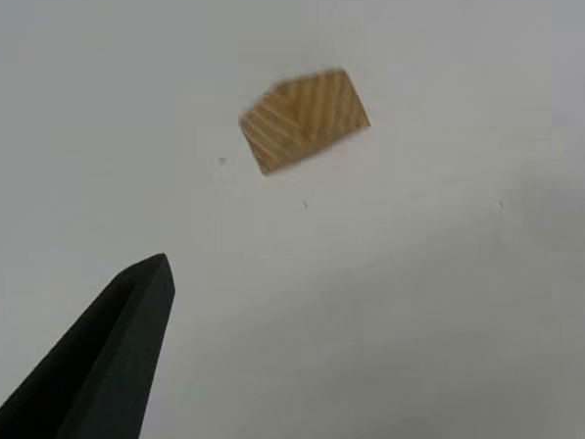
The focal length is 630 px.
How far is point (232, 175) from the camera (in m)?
0.26
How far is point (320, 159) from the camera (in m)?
0.26
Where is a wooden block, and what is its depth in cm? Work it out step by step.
Location: (309, 111)
Edges: (248, 142), (354, 89)
Apparent span = sqrt((354 - 248)^2 + (142 - 89)^2) = 119 px
Real span: about 4.7 cm
Distance = focal length * real span / apparent span = 630 * 4.7 / 119 = 24.9 cm
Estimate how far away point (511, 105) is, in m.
0.25
